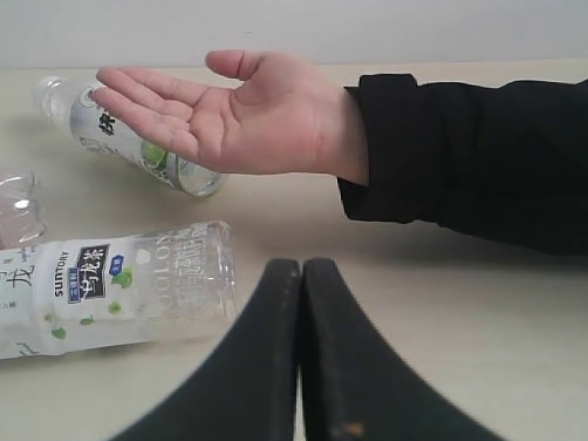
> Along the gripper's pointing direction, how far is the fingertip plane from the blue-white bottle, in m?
0.167
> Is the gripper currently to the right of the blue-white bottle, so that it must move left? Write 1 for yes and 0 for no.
1
